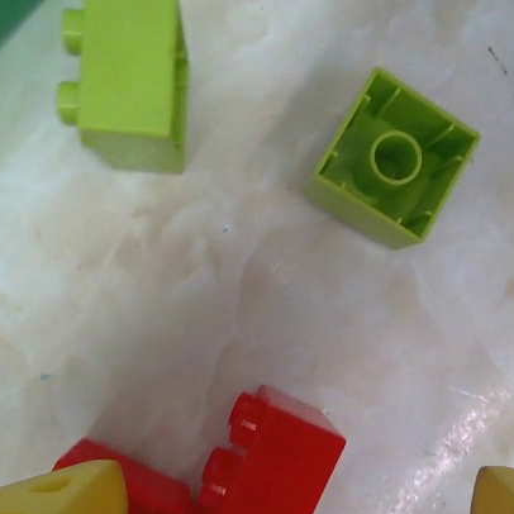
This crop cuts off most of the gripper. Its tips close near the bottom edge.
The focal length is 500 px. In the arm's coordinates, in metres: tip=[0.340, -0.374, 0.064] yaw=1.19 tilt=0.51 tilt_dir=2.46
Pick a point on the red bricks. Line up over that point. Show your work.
Red bricks: at (266, 489)
Spot straight below the gripper: (287, 466)
Offset right in the image: about -0.004 m
Offset up in the image: about -0.005 m
Image right, in the arm's axes = (cos(yaw), sin(yaw)) = (cos(1.19), sin(1.19)) = (0.372, 0.928)
Image up, in the arm's axes = (-sin(yaw), cos(yaw)) = (-0.928, 0.372)
Move = offset right * image right + offset up * image up = -0.004 * (0.372, 0.928) + (-0.005) * (-0.928, 0.372) = (0.003, -0.006) m
Goal = tip + move = (0.340, -0.374) + (0.003, -0.006) = (0.343, -0.380) m
Distance to move = sqrt(0.003^2 + (-0.006)^2) = 0.007 m
Already lined up (within 0.02 m)? 0.007 < 0.02, so yes
